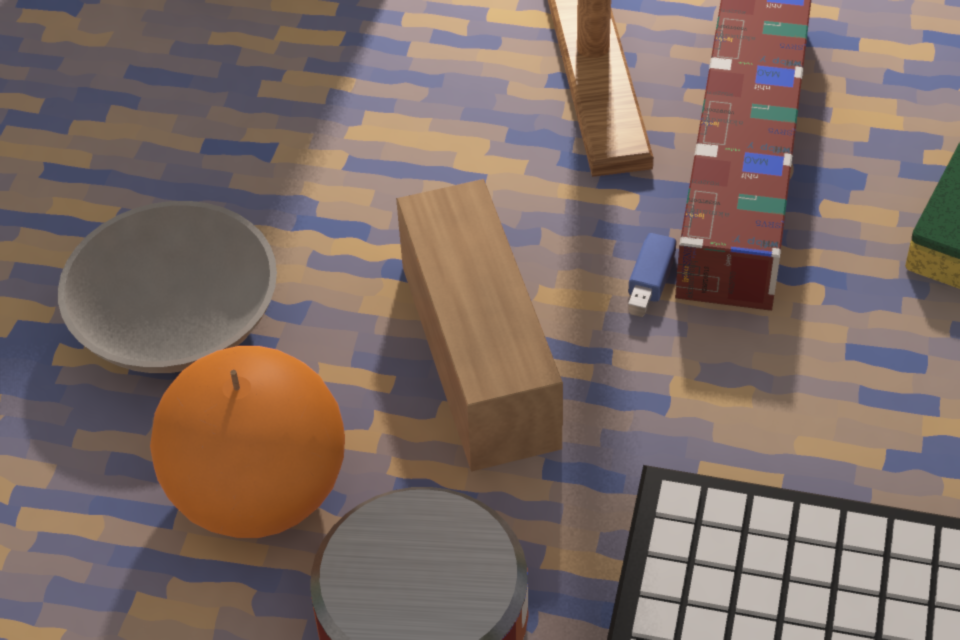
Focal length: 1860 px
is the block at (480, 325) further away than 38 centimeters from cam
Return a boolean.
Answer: true
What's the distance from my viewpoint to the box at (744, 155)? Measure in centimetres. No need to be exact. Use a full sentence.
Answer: The box at (744, 155) sits 86 centimeters from the camera.
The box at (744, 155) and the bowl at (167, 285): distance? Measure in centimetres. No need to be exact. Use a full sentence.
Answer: The direct distance between the box at (744, 155) and the bowl at (167, 285) works out to 27 centimeters.
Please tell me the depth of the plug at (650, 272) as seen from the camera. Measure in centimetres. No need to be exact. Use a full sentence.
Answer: The camera sees the plug at (650, 272) at a depth of 85 centimeters.
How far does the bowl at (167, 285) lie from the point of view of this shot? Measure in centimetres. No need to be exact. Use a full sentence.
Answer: The estimated depth of the bowl at (167, 285) from the camera is 86 centimeters.
